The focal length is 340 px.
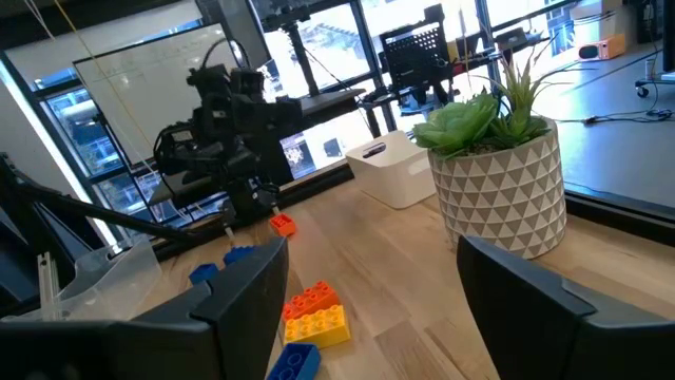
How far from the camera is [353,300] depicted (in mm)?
392

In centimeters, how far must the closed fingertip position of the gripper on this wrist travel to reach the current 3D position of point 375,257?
36.0

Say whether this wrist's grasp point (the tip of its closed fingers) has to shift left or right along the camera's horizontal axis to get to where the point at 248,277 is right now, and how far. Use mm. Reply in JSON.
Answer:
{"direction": "left", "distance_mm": 32}

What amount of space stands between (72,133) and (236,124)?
3578 millimetres

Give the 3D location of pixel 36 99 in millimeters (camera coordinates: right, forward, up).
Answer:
(-2758, 3037, 818)

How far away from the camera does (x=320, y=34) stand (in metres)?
3.413

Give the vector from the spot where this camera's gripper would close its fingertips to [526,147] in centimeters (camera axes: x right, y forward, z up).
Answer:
(15.7, 20.2, 5.8)

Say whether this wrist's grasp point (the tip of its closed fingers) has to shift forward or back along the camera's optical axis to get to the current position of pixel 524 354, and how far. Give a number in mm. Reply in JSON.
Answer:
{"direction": "back", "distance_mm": 35}

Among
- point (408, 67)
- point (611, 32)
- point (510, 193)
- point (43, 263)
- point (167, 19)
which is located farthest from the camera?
point (611, 32)

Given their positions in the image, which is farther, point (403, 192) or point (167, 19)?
point (167, 19)

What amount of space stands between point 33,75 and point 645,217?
13.683 feet

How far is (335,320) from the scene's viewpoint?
1.121 ft

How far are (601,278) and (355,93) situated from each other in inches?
38.61

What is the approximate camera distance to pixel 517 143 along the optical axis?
1.072ft

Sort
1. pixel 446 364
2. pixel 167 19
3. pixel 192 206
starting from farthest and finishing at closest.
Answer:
pixel 167 19, pixel 192 206, pixel 446 364

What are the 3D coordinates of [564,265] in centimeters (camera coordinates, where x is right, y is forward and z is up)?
(22.0, 33.7, -7.4)

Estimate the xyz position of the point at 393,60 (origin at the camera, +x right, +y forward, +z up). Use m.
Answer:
(0.352, 2.375, 0.906)

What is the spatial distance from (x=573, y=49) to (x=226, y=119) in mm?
4579

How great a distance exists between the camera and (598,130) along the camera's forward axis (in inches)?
105.95

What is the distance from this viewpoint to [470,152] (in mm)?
342

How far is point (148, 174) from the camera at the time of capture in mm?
2815

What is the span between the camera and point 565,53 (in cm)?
387.1

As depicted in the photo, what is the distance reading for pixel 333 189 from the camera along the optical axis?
773mm

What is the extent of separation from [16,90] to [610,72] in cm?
583.3

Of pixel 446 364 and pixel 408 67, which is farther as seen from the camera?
pixel 408 67

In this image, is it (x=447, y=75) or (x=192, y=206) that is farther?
(x=447, y=75)

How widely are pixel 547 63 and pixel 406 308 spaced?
446.9 cm
